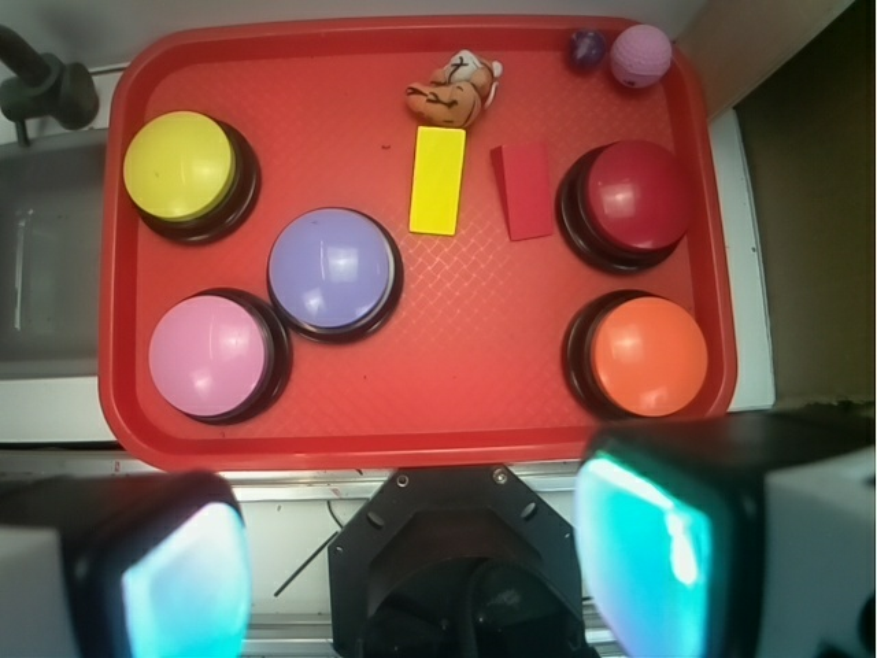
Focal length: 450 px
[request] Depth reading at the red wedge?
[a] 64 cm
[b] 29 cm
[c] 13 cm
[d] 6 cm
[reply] [b] 29 cm
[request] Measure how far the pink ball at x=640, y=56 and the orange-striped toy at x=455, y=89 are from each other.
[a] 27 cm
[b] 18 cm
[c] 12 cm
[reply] [c] 12 cm
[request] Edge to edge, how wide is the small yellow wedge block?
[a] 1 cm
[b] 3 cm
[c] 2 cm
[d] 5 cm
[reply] [b] 3 cm
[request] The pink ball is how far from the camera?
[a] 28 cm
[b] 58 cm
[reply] [a] 28 cm
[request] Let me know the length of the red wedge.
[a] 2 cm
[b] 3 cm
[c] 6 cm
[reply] [c] 6 cm
